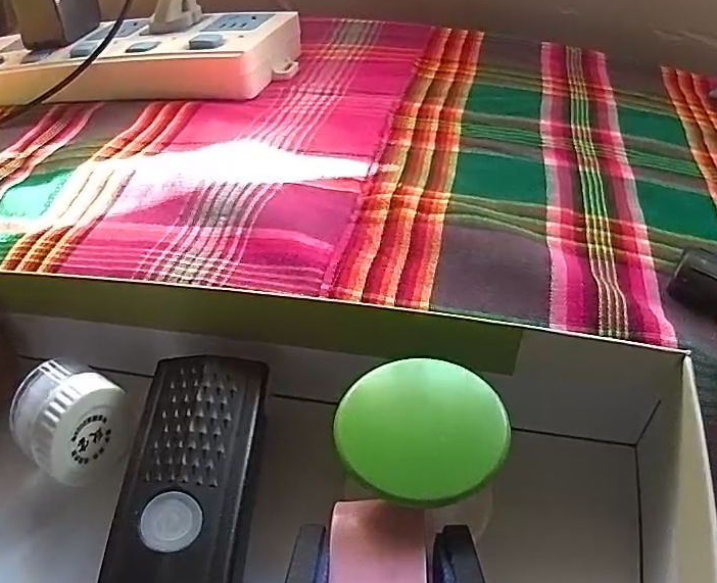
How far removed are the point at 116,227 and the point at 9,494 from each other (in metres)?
0.113

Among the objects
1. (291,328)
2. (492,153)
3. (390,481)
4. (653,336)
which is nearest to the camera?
(390,481)

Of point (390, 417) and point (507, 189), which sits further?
point (507, 189)

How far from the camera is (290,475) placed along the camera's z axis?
5.53 inches

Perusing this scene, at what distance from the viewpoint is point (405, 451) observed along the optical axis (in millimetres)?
110

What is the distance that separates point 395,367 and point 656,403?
0.200 ft

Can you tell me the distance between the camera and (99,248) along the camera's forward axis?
0.696 feet

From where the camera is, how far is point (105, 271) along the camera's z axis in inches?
7.94

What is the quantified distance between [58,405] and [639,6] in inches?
17.07

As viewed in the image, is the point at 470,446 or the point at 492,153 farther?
the point at 492,153

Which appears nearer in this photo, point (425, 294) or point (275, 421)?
point (275, 421)

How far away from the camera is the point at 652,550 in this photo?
0.378 feet

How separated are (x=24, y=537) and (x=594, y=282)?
0.179 metres

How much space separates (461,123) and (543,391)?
0.570 feet

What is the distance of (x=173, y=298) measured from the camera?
142 millimetres

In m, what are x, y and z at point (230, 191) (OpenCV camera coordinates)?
(-0.048, -0.038, 0.231)

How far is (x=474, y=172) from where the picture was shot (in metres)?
0.245

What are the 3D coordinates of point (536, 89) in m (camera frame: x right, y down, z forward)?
(0.091, -0.108, 0.310)

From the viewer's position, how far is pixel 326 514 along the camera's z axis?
0.435ft

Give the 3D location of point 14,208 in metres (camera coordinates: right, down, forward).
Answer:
(-0.147, -0.040, 0.241)

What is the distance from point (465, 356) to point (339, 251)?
0.082 meters

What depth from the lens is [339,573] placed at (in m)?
0.103

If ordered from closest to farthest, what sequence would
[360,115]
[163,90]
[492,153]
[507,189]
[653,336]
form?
[653,336]
[507,189]
[492,153]
[360,115]
[163,90]
